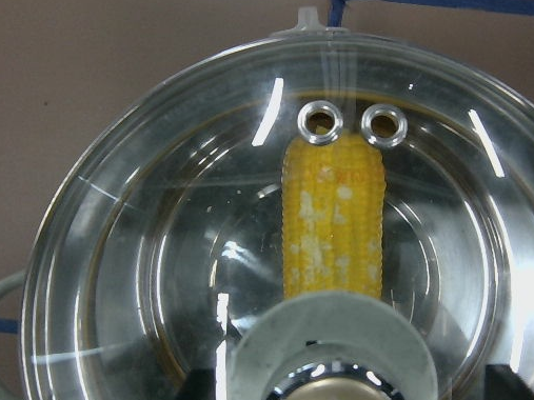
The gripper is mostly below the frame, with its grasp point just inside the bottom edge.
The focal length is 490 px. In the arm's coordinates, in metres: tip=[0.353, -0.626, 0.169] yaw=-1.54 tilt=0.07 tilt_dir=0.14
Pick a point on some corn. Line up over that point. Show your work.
Corn: at (333, 183)
Where the gripper would land: (346, 381)
Gap right in the image ≈ -0.001 m
Gap up in the image ≈ 0.065 m
Image right, in the arm's axes = (cos(yaw), sin(yaw)) = (cos(-1.54), sin(-1.54)) = (0.031, -1.000)
Image up, in the arm's axes = (-sin(yaw), cos(yaw)) = (1.000, 0.031)
Move = gap right · image right + gap up · image up = -0.001 · (0.031, -1.000) + 0.065 · (1.000, 0.031) = (0.065, 0.003) m
New position = tip + move = (0.353, -0.626) + (0.065, 0.003) = (0.418, -0.623) m
Distance to move = √(0.065² + 0.003²) = 0.065 m
Lined up before moving (within 0.02 m)? 0.065 ≥ 0.02, so no
